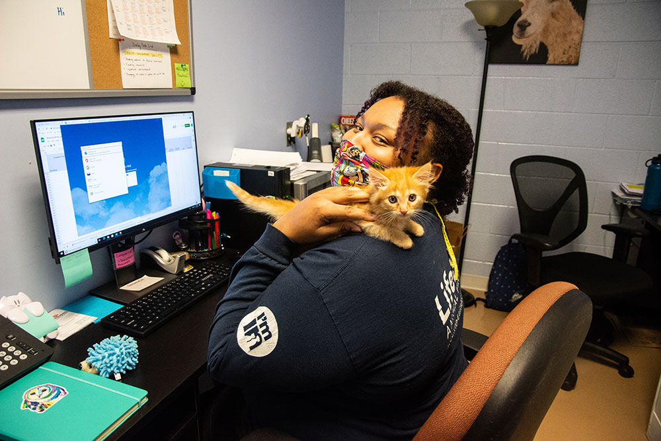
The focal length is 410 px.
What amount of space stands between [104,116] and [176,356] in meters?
0.71

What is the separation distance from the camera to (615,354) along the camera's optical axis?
2357 mm

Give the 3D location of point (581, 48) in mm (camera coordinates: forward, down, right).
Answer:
(2666, -1104, 1612)

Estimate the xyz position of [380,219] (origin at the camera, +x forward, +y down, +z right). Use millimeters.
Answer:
(865, -3, 104)

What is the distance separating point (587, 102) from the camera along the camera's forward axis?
2742 millimetres

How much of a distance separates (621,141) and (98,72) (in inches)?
118

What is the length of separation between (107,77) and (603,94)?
286 cm

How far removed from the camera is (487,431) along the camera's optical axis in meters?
0.58

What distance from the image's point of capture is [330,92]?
3109 millimetres

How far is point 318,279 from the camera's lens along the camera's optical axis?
0.76 m

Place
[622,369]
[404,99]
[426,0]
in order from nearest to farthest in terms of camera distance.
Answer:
[404,99] < [622,369] < [426,0]

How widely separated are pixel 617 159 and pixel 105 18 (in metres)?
3.00

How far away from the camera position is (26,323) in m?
1.04

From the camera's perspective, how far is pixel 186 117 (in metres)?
1.54

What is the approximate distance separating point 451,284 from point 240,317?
1.58ft

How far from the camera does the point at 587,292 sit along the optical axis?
2113 mm

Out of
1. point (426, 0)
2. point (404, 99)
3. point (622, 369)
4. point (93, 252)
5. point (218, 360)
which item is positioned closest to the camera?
point (218, 360)

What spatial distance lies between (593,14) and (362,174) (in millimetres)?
2526

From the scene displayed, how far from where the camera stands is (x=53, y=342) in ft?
3.56

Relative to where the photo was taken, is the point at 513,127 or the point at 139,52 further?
the point at 513,127

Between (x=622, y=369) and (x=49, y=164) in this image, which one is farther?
(x=622, y=369)

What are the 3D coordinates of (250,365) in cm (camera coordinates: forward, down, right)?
(77, 27, -15)

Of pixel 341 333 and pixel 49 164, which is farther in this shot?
pixel 49 164
